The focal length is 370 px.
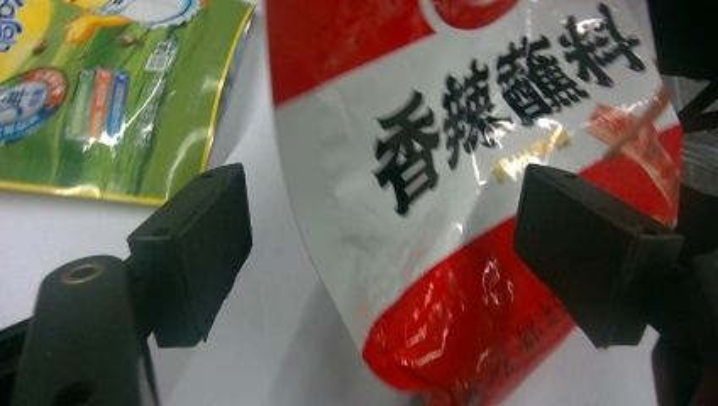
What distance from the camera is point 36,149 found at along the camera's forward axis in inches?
5.47

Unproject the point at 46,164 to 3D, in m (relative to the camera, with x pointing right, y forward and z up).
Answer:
(-0.119, 0.138, 0.015)

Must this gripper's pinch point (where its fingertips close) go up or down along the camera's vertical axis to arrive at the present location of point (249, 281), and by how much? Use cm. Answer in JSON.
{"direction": "down", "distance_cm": 3.4}

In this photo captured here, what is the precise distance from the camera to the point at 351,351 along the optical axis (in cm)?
12.8

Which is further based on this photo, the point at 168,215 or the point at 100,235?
the point at 100,235

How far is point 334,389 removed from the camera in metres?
0.121

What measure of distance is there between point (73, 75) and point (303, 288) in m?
0.131

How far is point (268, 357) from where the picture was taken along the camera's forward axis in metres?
0.124

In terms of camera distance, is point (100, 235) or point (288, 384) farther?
point (100, 235)

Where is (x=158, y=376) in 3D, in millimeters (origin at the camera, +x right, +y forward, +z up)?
(-65, 118, -56)

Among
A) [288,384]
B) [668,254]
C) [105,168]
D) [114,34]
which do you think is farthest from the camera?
[114,34]

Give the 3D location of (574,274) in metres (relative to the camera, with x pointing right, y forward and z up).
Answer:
(0.046, 0.078, -0.015)

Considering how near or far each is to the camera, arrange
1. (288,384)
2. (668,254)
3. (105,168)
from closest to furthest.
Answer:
(668,254), (288,384), (105,168)

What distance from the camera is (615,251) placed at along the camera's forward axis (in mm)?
67

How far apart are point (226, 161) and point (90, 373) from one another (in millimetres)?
129

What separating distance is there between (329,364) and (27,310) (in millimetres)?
104

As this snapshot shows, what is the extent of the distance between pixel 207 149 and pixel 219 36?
0.201 feet

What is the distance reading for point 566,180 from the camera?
8.8cm

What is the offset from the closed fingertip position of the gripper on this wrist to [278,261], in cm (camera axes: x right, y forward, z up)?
(-3.6, 3.5, -2.7)

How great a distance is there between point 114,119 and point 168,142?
2.3cm

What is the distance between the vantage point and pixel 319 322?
132 mm

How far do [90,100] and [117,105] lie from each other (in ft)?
0.036

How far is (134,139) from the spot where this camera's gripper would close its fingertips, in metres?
0.103

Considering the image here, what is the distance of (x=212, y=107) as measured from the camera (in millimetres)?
158

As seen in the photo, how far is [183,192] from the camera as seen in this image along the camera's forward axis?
87 millimetres

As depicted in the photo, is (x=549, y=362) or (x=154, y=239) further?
(x=549, y=362)

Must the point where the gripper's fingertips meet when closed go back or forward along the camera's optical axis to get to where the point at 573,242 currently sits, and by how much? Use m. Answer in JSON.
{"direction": "back", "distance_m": 0.030}
